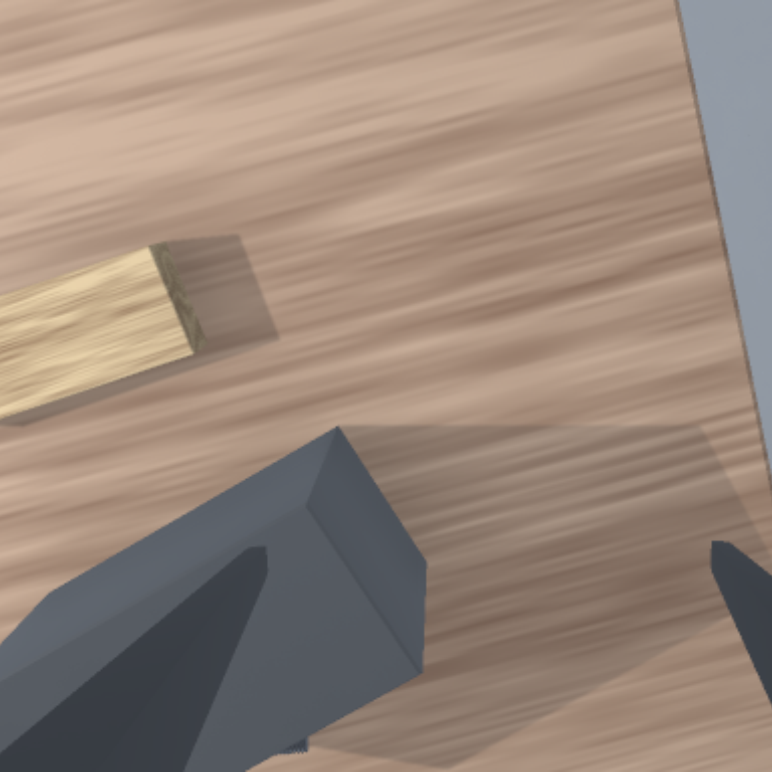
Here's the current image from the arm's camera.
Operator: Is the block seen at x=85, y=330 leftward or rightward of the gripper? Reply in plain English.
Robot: To reach the block seen at x=85, y=330, the hand has to go left.
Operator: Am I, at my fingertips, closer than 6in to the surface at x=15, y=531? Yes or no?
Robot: No.
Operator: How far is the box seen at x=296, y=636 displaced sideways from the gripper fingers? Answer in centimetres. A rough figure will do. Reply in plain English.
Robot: The left-right offset of the box seen at x=296, y=636 with respect to the end effector is 5cm to the left.
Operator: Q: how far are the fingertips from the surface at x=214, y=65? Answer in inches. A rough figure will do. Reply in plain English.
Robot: The gap between the jaw tips and the surface at x=214, y=65 is about 7in.
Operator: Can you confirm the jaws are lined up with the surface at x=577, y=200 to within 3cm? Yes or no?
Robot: No.
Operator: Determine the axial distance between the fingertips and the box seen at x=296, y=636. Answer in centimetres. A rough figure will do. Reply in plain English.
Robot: For the fingertips to be even with the box seen at x=296, y=636, the arm must advance 7cm.
